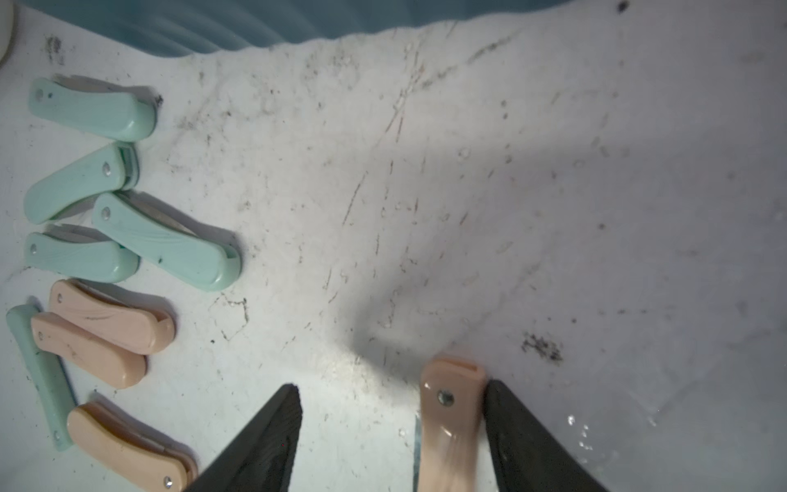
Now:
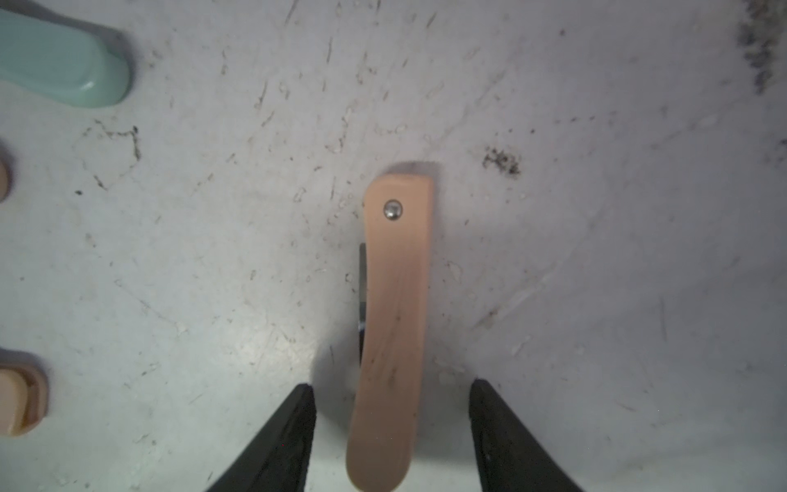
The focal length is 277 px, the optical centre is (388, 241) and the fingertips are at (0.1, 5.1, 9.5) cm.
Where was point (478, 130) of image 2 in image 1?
[514, 316]
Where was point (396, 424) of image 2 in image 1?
out of view
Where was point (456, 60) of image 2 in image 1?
[489, 253]
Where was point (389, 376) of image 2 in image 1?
out of view
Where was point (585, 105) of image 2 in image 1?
[632, 298]
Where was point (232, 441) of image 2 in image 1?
out of view
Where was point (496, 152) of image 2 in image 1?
[536, 338]
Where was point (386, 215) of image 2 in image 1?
[439, 401]
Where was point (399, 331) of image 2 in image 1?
out of view
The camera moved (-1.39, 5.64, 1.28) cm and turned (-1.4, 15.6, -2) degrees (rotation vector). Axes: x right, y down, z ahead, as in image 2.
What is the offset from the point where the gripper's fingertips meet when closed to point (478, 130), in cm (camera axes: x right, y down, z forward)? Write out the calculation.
In image 1: (514, 316)
Lens distortion: small
Corrected for the turn = (514, 316) rotated by (1.4, -15.6, 2) degrees = (428, 306)
Disparity in y = 306 - 130 = 176 px
Pixels from centre = 306 - 241 = 65 px
Depth = (focal length * move down - pixels from centre * move ahead) / disparity = (277 * 5.64 - 65 * 1.28) / 176 = (1562.28 - 83.2) / 176 = 1479.08 / 176 = 8.4 cm
Right of the camera ≈ 2.7 cm
Down from the camera ≈ -3.2 cm
From the fingertips = (right, down, depth) - fingertips = (2.7, -3.2, 8.4) - (0.1, 5.1, 9.5) = (2.6, -8.3, -1.1) cm
If I closed now, would that point be between the fingertips? no
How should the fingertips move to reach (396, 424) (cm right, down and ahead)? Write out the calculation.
In image 1: out of view, so can't triangulate
Estimated depth ≈ 8.9 cm
Right of the camera ≈ 0.3 cm
Down from the camera ≈ 5.5 cm
From the fingertips = (right, down, depth) - fingertips = (0.3, 5.5, 8.9) - (0.1, 5.1, 9.5) = (0.2, 0.4, -0.6) cm
If I closed now, would that point be between the fingertips? yes
